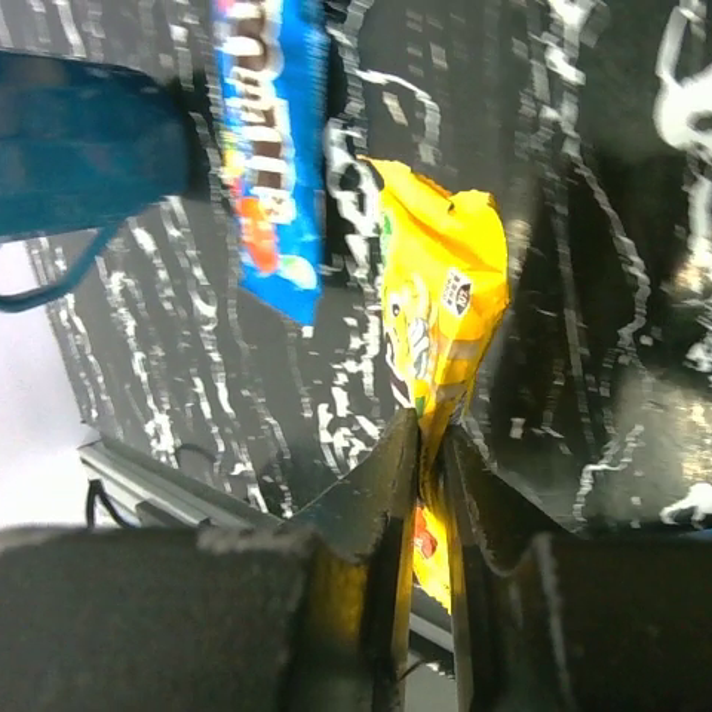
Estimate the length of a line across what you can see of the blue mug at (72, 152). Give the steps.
Real size: about 11.0 cm
Opposite edges: (72, 60), (72, 288)
Apparent size = 288 - 60 = 228 px
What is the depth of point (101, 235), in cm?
30.1
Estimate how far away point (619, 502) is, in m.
0.18
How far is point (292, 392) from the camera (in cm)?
29.6
